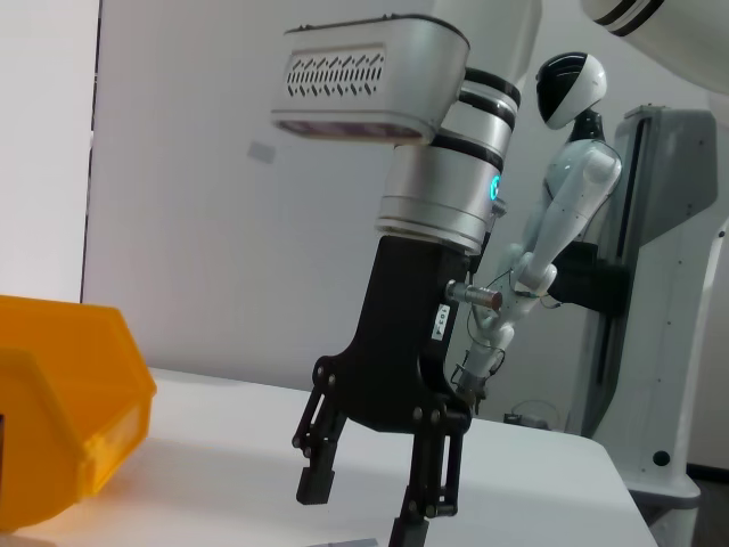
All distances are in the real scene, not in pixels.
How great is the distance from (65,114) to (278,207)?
245mm

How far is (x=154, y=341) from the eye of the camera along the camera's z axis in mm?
829

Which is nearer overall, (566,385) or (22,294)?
(22,294)

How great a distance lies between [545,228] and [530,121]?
0.694 metres

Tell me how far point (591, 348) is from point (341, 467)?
1.624 metres

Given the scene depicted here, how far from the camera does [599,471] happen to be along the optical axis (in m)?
0.644

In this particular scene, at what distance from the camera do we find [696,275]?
72.07 inches

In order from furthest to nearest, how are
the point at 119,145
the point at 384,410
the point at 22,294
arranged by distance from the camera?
the point at 119,145 → the point at 22,294 → the point at 384,410

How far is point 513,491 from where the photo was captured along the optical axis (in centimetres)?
57.3

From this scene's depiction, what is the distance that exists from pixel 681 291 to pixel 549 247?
36.9 centimetres

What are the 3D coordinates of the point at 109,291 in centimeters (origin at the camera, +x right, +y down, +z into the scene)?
(-29.3, 1.8, 82.9)

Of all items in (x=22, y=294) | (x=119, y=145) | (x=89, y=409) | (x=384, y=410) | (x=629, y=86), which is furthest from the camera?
(x=629, y=86)

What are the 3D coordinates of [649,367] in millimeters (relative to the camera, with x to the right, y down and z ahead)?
(799, 249, 1911)

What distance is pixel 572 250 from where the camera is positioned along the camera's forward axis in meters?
2.076

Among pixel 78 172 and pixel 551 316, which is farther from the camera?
pixel 551 316

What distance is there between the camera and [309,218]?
0.797 metres

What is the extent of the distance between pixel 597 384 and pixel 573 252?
39.2 centimetres

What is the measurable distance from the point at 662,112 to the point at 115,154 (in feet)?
5.000

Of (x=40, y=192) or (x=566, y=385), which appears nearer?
(x=40, y=192)

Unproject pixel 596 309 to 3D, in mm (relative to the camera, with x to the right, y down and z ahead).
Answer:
(691, 95, 2014)

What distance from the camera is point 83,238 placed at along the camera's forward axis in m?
0.821

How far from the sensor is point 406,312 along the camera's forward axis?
33.2 centimetres

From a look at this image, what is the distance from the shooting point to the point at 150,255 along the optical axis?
819 millimetres
